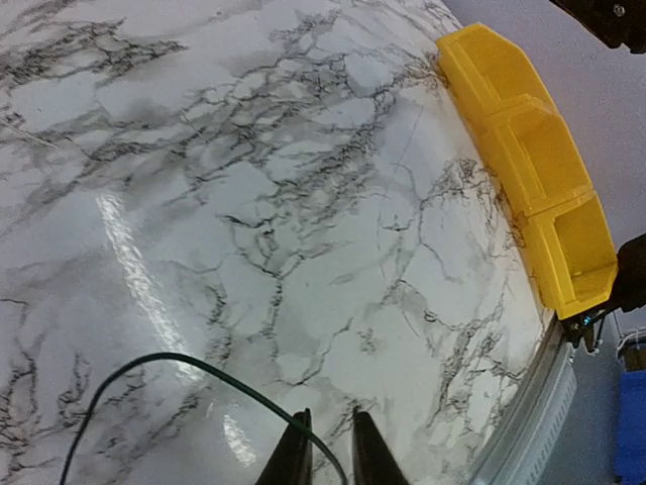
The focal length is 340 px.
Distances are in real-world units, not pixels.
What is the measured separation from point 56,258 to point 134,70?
0.128 m

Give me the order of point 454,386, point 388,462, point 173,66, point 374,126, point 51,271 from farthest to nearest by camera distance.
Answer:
point 374,126
point 454,386
point 173,66
point 51,271
point 388,462

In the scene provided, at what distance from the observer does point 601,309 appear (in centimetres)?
37.7

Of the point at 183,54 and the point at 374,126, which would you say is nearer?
the point at 183,54

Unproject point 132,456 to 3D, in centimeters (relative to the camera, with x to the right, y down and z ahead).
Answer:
(-9.1, 9.6, 12.0)

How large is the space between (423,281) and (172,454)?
0.199m

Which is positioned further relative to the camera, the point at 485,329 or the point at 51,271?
the point at 485,329

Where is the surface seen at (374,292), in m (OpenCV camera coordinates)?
(0.030, 0.028, 0.219)

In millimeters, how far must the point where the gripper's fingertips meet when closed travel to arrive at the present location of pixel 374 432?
21

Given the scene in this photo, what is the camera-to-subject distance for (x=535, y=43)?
0.485m

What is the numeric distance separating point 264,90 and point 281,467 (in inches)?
8.99

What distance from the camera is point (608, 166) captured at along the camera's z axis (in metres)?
0.477

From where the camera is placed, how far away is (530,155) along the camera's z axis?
45.7 centimetres

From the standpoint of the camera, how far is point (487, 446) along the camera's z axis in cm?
23.6

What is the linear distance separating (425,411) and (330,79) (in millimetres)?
267

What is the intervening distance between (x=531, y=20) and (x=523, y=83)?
0.199 m

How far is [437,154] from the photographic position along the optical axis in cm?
30.8

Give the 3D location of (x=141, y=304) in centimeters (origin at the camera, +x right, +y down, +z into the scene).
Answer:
(-9.0, 2.6, 14.5)

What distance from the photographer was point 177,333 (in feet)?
0.493

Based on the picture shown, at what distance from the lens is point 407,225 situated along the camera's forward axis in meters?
0.254

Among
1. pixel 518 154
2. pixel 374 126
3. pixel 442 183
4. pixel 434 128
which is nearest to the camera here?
pixel 374 126

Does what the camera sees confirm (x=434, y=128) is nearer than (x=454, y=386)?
No

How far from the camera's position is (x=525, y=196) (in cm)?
33.9

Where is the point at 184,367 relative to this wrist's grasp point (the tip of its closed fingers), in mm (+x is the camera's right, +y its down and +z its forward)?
(-71, 3, 54)

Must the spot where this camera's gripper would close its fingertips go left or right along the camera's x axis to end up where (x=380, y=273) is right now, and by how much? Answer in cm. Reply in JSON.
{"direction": "right", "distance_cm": 3.3}

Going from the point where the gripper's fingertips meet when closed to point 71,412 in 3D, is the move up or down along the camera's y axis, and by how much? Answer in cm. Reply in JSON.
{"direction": "down", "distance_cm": 2.1}

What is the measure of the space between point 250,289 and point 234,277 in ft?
0.035
